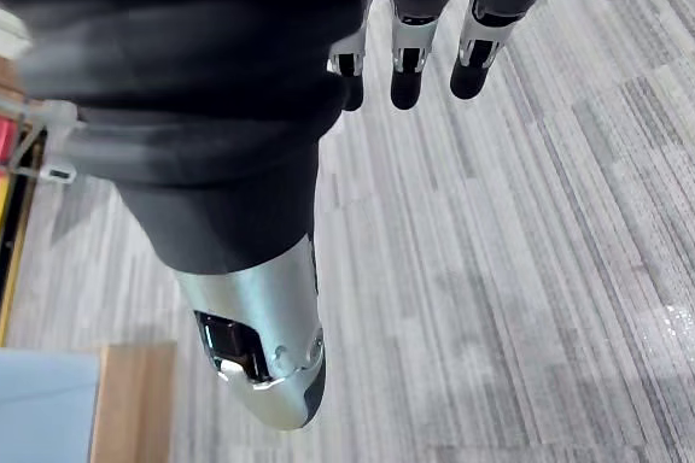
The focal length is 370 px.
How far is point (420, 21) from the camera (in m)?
0.136
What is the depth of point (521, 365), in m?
0.561
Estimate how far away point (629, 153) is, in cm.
53.7
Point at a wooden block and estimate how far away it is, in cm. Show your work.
Position in the image: (134, 409)
Edges: (98, 400), (171, 404)
Span in the image = sqrt((171 - 98)**2 + (404 - 400)**2) = 73 px
Actual span ~ 19.0 cm
Distance = focal length * actual span / span in the image = 370 * 19.0 / 73 = 96.3 cm
